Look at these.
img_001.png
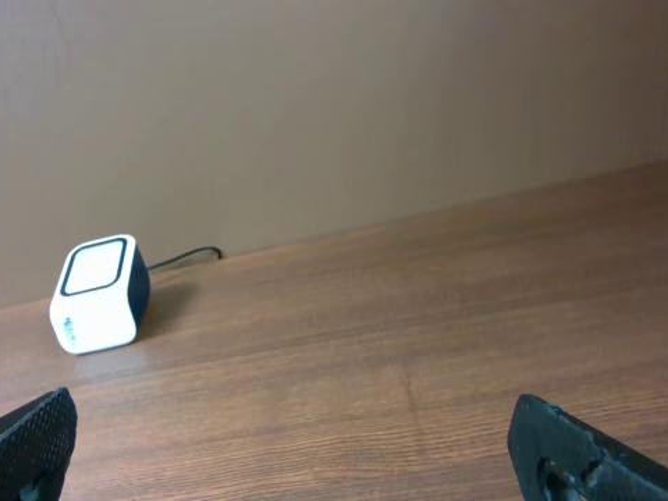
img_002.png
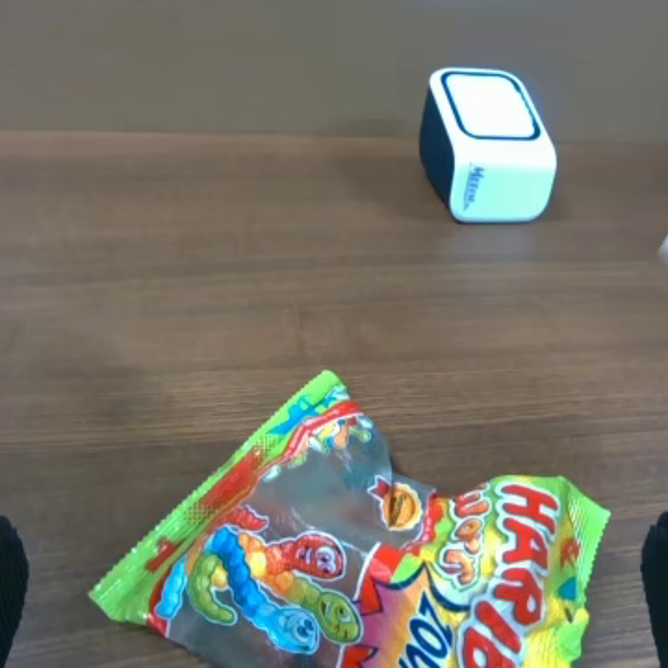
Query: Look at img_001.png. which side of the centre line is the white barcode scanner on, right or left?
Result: Left
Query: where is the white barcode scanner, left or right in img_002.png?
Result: Right
